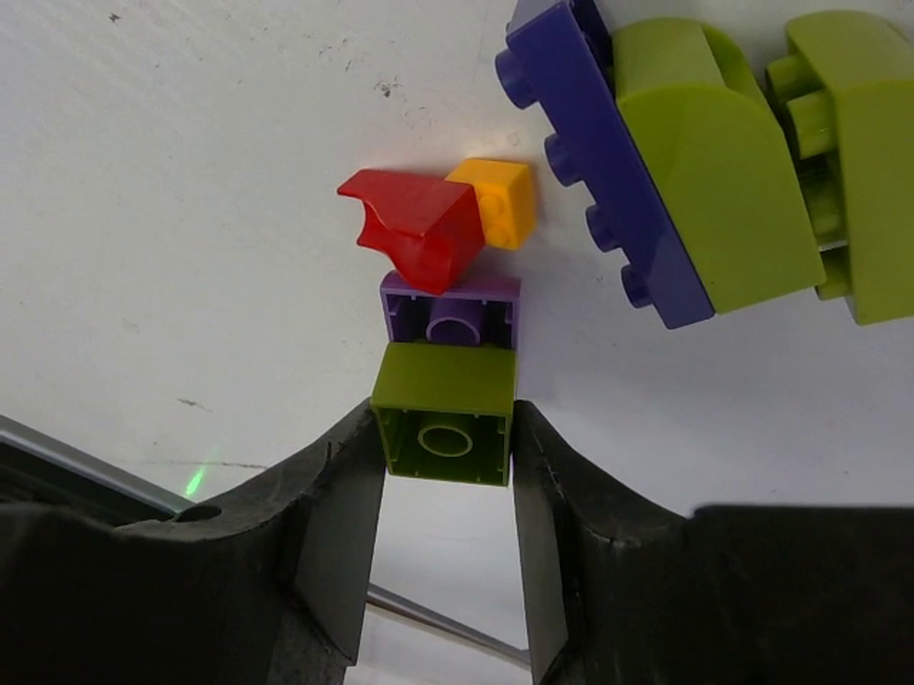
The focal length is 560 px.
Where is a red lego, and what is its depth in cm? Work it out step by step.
Position in the image: (423, 221)
Opposite edges: (384, 252), (441, 180)
Size in the image = sqrt((441 - 384)^2 + (252 - 180)^2) = 92 px
Real size: about 1.9 cm
Distance = focal length * real size / size in the image = 560 * 1.9 / 92 = 11.6 cm
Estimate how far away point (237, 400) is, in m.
0.211
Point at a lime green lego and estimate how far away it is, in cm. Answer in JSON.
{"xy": [700, 117], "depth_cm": 8.1}
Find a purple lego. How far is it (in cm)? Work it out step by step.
Position in the image: (477, 313)
Opposite edges: (385, 307), (517, 313)
Size in the image = sqrt((517 - 385)^2 + (313 - 307)^2) = 132 px
Real size: about 3.1 cm
Distance = focal length * real size / size in the image = 560 * 3.1 / 132 = 13.2 cm
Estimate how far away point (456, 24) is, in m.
0.105
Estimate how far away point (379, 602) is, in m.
0.337
